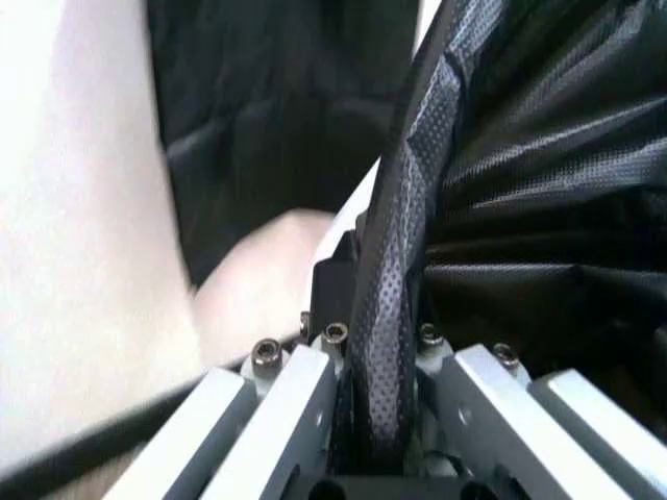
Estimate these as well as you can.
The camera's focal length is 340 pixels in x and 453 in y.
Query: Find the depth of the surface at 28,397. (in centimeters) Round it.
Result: About 34 cm.
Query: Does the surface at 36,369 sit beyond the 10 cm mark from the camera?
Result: yes
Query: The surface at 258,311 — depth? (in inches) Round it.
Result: Somewhere near 19 in.
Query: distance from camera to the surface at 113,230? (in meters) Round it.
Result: Its depth is about 0.33 m.
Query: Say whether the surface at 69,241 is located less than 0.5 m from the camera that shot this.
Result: yes
